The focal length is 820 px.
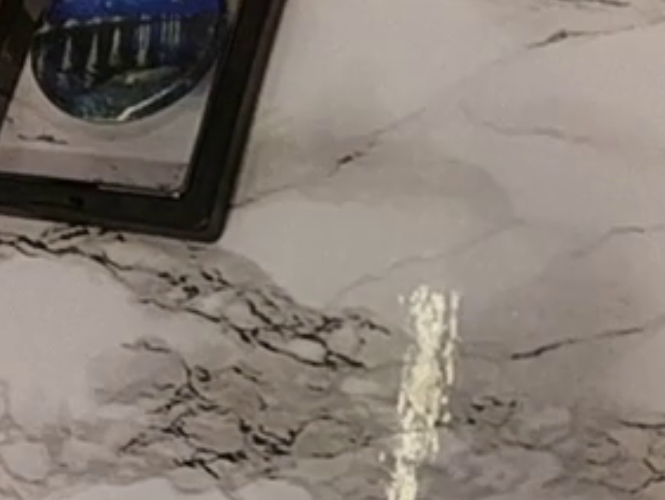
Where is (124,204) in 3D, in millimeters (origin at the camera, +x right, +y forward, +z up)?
(-42, 162, 9)

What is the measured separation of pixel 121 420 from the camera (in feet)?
0.52

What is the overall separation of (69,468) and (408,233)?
8.3cm

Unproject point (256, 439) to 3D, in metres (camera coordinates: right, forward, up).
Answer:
(-0.015, 0.153, -0.036)

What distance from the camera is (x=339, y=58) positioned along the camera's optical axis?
17.5 centimetres

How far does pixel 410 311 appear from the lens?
0.511ft

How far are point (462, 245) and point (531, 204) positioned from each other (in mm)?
16

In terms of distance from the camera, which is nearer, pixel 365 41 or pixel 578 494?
pixel 578 494

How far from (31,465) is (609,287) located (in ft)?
0.40

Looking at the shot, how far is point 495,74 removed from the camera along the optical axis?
0.17 metres

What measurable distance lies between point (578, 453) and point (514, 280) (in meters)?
0.04

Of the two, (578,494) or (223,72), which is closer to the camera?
(578,494)

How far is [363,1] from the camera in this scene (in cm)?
17.9

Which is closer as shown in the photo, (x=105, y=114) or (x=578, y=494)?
(x=578, y=494)

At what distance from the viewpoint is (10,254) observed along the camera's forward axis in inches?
6.83

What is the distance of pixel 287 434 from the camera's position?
0.15 meters

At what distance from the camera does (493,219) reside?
159mm

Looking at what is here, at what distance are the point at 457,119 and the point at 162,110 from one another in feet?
0.20

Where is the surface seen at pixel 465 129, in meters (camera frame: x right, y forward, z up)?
(0.027, 0.166, 0.025)

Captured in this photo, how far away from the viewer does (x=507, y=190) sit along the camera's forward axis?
0.16 meters

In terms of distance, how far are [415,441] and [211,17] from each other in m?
0.10
